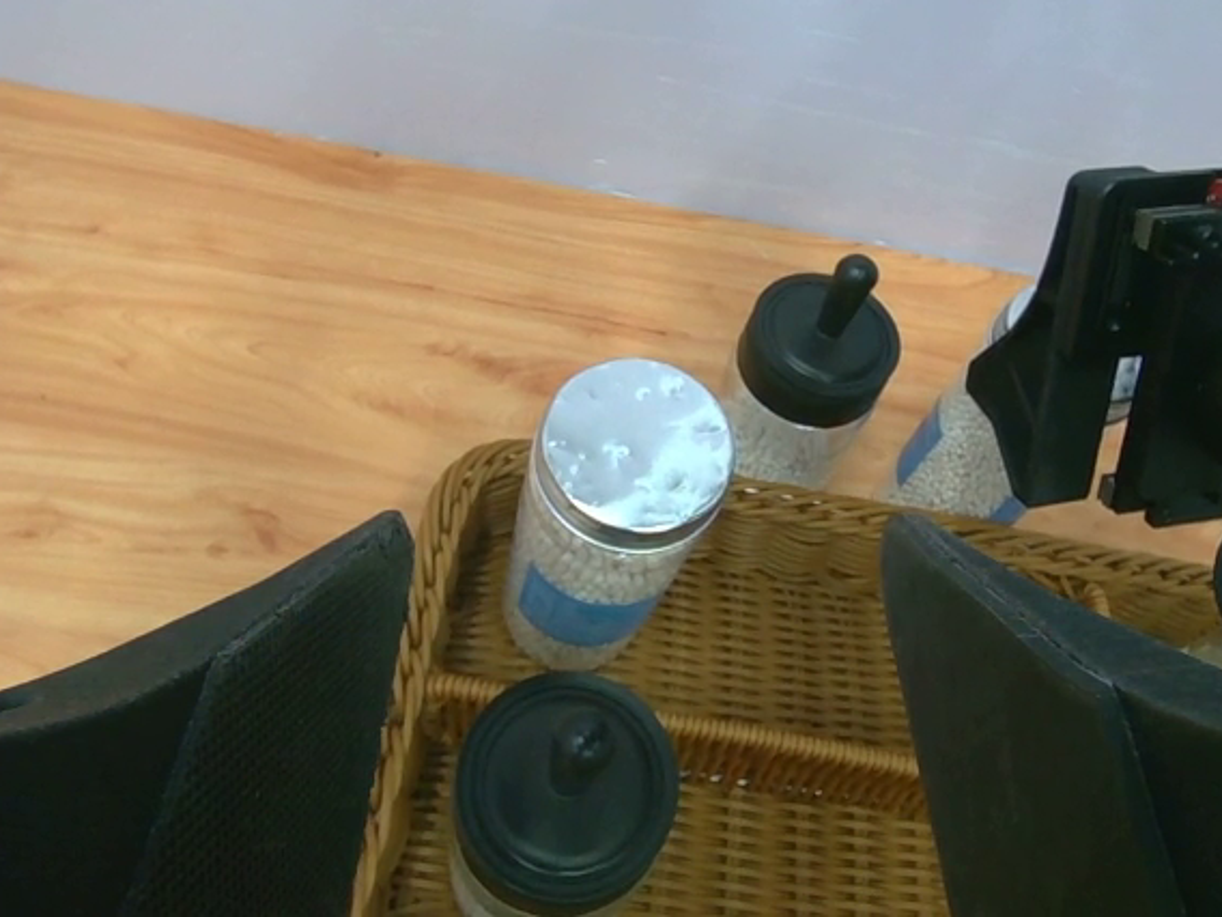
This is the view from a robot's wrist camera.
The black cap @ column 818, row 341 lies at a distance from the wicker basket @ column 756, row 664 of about six inches.
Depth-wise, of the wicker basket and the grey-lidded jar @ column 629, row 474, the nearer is the grey-lidded jar.
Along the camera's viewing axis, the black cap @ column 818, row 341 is fourteen inches out.
